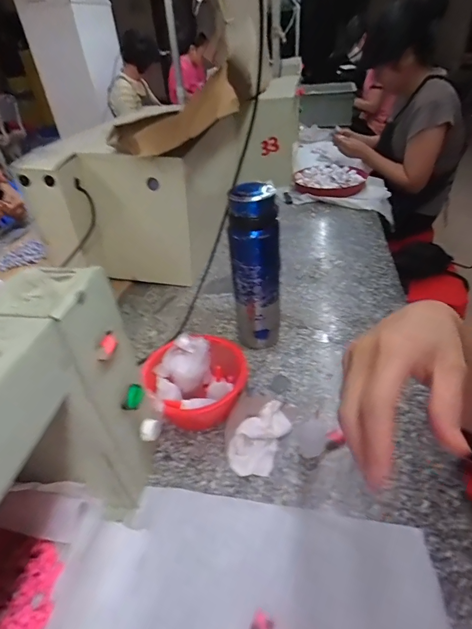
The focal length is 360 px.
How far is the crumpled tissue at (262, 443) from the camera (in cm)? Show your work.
Opposite edges: (276, 400), (240, 476)
Actual span: about 11.4 cm
Span in pixels = sqrt((276 - 240)^2 + (476 - 400)^2) = 84 px
Depth = focal length * actual span / span in pixels = 360 * 11.4 / 84 = 48.9 cm
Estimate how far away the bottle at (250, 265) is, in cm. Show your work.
Opposite edges: (251, 181), (261, 349)
Actual span: about 27.4 cm
Span in pixels = sqrt((261 - 251)^2 + (349 - 181)^2) = 168 px
Depth = focal length * actual span / span in pixels = 360 * 27.4 / 168 = 58.7 cm
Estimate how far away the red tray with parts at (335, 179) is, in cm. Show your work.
Opposite edges: (293, 178), (366, 182)
Actual span: about 24.5 cm
Span in pixels = sqrt((366 - 293)^2 + (182 - 178)^2) = 73 px
Depth = focal length * actual span / span in pixels = 360 * 24.5 / 73 = 120.8 cm
